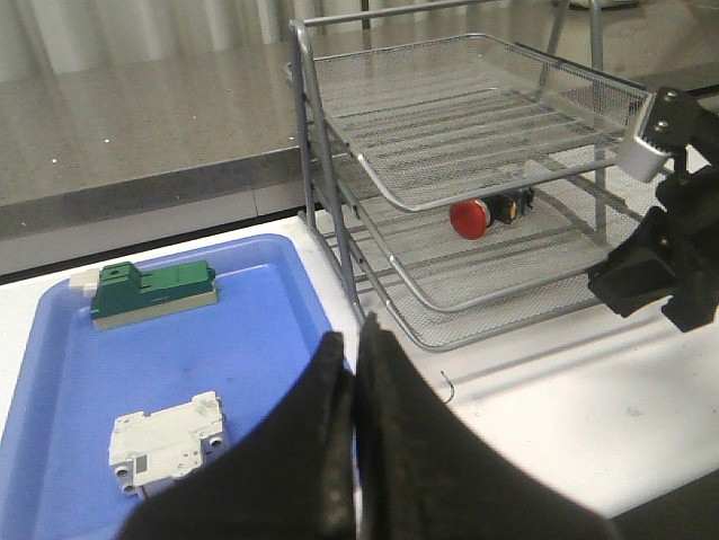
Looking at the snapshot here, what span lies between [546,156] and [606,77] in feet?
0.398

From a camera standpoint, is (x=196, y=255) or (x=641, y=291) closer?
(x=641, y=291)

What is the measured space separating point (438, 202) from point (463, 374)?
156mm

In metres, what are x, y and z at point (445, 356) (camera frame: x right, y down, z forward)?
(0.076, 0.076, 0.492)

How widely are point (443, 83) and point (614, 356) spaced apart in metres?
0.354

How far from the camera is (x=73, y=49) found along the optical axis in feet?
3.518

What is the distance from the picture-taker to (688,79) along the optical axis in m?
0.835

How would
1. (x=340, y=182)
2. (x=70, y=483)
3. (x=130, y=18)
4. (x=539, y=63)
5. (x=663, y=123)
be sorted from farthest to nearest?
(x=130, y=18), (x=539, y=63), (x=340, y=182), (x=70, y=483), (x=663, y=123)

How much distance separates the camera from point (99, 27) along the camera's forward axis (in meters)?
1.067

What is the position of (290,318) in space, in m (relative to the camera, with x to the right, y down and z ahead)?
(-0.068, 0.048, 0.548)

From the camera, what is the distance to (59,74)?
1071 millimetres

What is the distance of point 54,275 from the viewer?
2.128 ft

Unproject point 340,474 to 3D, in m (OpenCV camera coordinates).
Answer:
(-0.002, 0.026, 0.072)

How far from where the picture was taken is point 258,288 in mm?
593

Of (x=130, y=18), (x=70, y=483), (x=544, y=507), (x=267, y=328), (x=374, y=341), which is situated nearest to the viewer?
(x=544, y=507)

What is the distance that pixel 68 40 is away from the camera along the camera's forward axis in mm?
1062

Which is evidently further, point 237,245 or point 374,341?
point 237,245

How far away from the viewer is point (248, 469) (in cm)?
6.9

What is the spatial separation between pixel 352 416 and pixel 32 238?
0.651m

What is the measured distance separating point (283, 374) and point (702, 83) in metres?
0.795

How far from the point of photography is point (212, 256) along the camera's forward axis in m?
0.610

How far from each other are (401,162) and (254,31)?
846mm

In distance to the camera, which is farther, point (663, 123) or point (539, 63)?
point (539, 63)
